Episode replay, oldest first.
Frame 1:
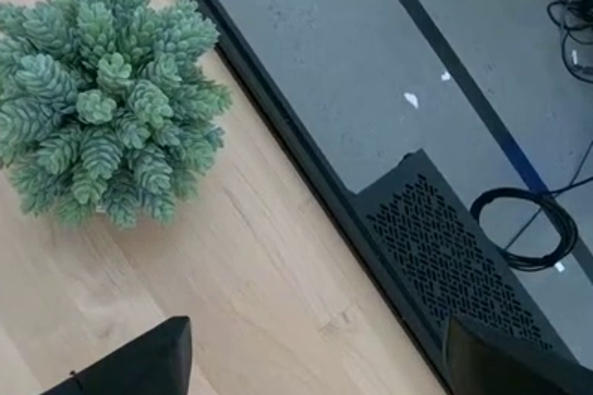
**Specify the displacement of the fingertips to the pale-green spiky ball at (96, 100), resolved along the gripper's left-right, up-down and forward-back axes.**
3.9 inches to the left, 1.7 inches up and 6.2 inches forward

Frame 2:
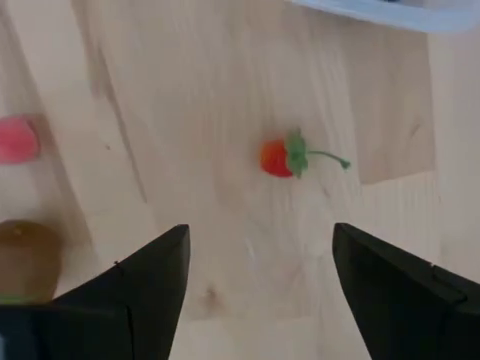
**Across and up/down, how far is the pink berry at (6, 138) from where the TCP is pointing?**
5.6 inches to the left and 0.5 inches up

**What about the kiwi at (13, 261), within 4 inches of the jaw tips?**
no

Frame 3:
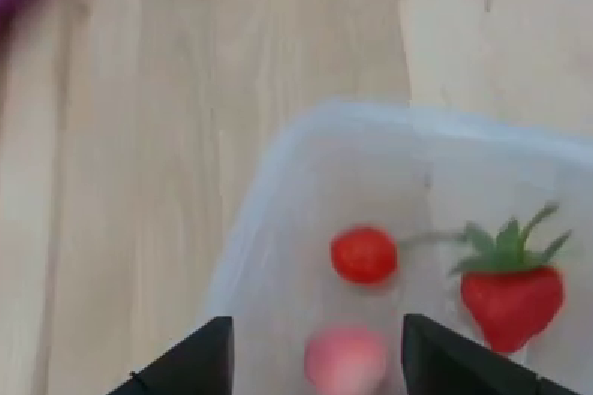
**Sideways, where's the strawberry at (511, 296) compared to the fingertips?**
2.6 inches to the right

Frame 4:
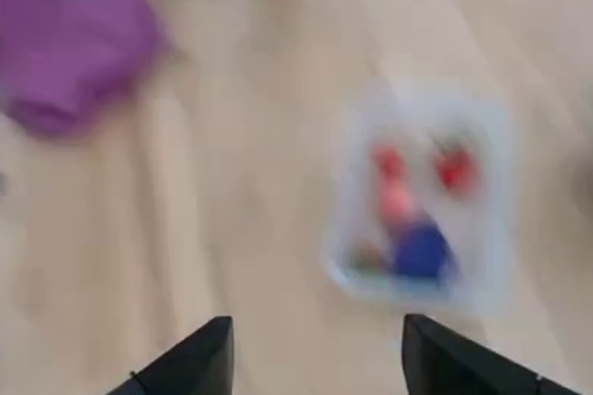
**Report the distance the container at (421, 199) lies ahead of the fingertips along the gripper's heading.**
12.0 inches

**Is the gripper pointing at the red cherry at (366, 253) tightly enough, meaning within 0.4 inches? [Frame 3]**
no

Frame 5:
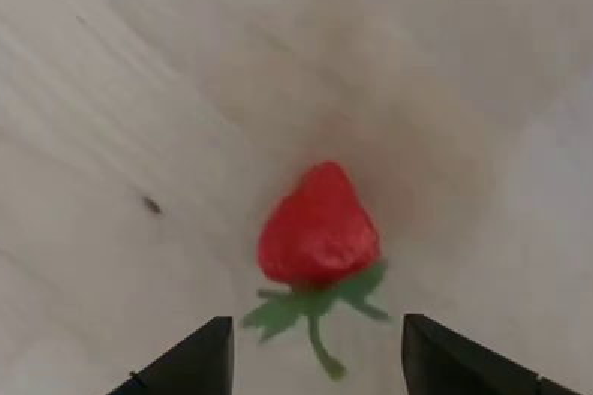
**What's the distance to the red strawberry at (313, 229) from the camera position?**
4.8 inches

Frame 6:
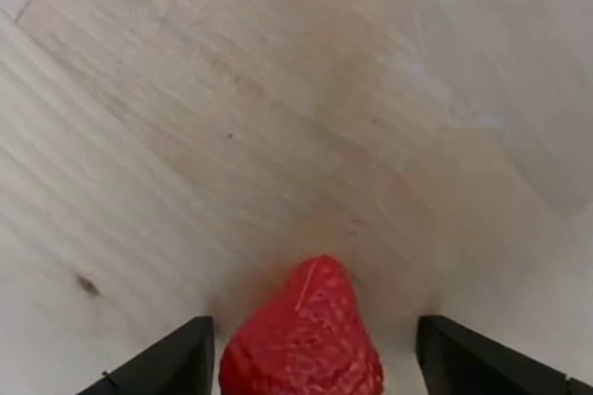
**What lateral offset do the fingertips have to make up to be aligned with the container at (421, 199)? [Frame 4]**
4.6 inches to the right

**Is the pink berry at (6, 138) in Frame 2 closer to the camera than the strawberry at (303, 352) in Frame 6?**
no

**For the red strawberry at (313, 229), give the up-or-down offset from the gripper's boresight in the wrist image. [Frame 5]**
0.7 inches up

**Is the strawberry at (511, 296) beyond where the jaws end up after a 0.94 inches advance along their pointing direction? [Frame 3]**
yes

